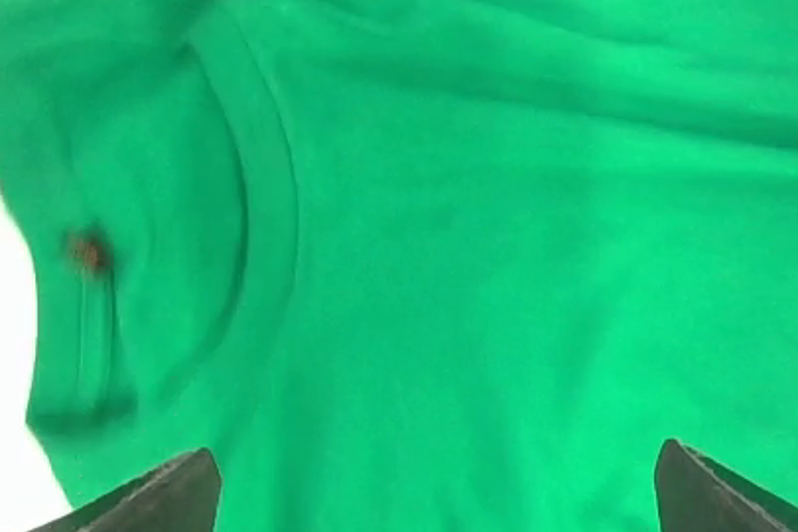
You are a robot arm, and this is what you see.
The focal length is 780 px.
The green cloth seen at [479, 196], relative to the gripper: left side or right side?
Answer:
right
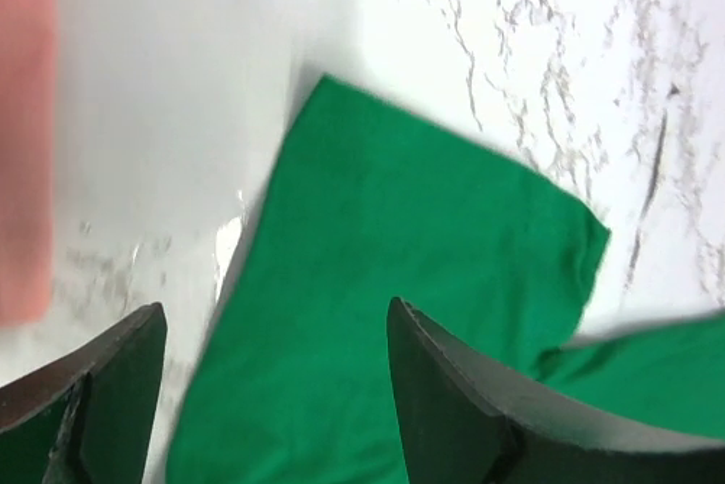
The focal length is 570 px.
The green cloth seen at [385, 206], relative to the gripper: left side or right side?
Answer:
right
